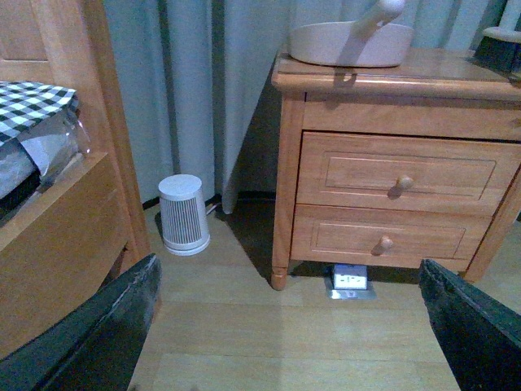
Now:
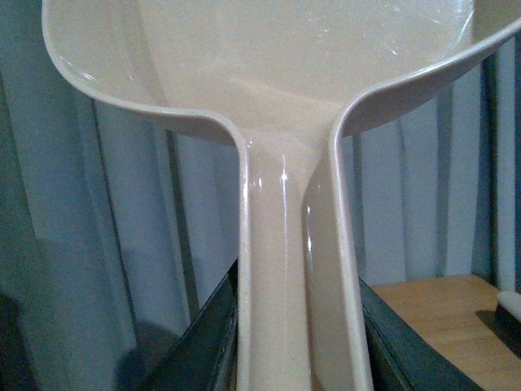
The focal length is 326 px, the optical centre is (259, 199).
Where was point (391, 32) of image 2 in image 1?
out of view
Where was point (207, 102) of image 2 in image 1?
out of view
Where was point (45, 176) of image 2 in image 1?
out of view
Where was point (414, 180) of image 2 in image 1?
out of view
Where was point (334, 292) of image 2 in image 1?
moved
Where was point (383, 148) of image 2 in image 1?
out of view
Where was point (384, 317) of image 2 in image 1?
on the gripper
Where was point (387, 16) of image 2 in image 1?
out of view
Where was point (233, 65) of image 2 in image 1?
out of view
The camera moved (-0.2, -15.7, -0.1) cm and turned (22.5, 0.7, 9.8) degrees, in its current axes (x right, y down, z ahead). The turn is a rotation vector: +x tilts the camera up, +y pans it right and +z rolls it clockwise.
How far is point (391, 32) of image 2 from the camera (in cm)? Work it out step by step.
In image 1: out of view, so can't triangulate
Depth ≈ 16.6 cm
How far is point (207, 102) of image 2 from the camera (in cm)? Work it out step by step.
In image 1: out of view, so can't triangulate
Depth ≈ 17.7 cm
